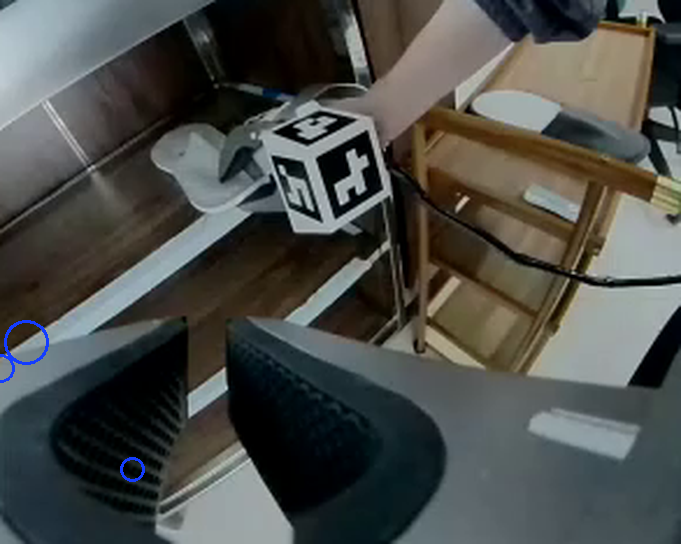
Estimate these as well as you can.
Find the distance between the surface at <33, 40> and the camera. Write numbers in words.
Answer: Fifteen centimetres.
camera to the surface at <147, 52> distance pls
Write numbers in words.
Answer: Fifty-two centimetres.
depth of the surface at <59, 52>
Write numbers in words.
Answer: Seventeen centimetres.
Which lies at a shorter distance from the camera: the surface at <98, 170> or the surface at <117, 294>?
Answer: The surface at <117, 294>.
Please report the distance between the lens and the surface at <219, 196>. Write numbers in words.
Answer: Thirty-nine centimetres.
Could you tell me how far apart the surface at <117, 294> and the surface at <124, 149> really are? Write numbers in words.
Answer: Thirty-nine centimetres.
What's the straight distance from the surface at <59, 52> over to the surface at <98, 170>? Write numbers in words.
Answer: Forty-eight centimetres.
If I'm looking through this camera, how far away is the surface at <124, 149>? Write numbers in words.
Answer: Fifty-nine centimetres.
